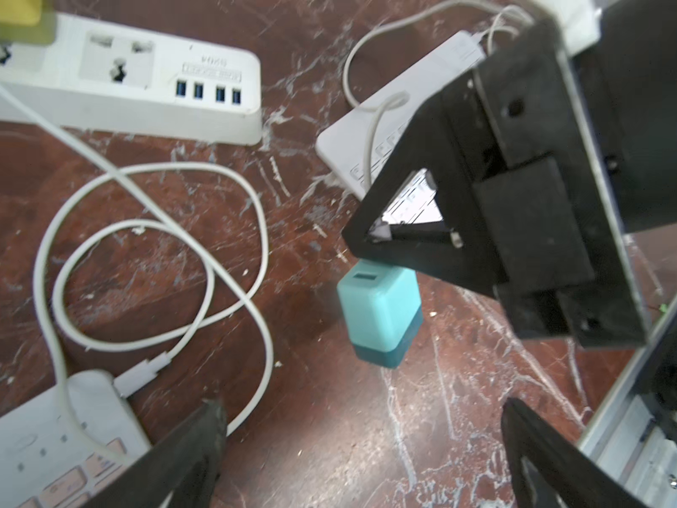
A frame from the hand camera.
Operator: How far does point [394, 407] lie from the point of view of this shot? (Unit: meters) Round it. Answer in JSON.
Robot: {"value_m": 0.19}
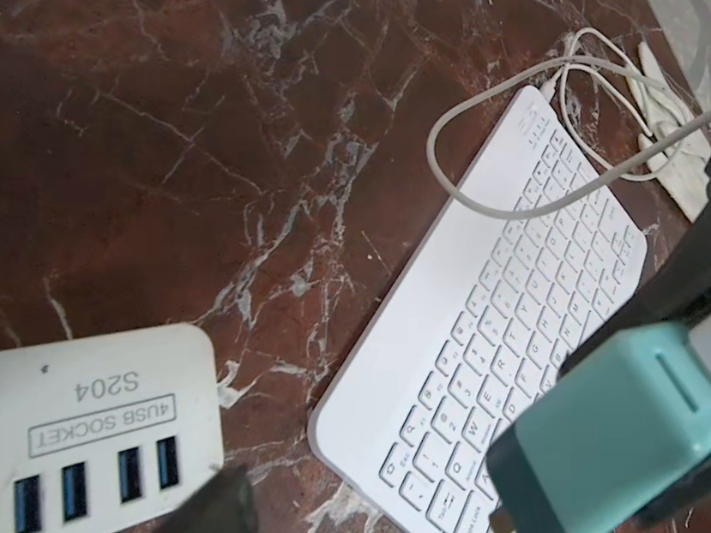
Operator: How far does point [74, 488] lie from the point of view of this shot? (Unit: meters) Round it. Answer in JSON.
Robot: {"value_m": 0.18}
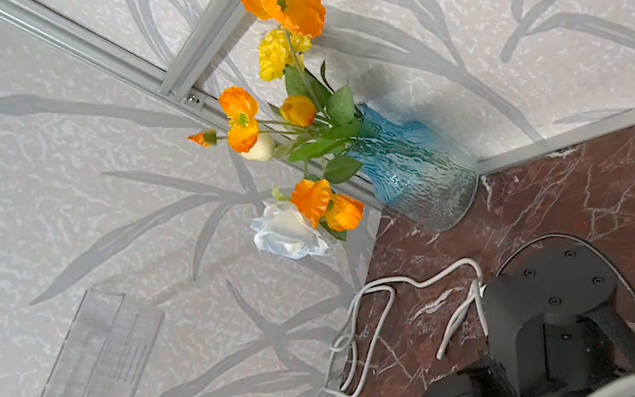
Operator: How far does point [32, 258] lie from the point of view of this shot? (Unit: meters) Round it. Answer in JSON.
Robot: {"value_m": 0.79}
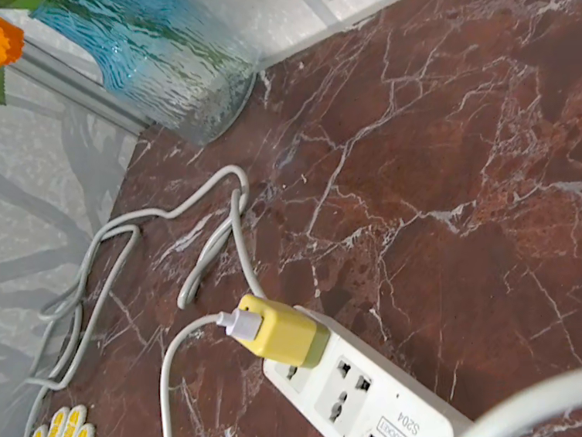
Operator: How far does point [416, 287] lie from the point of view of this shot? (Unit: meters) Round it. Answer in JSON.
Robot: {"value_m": 0.33}
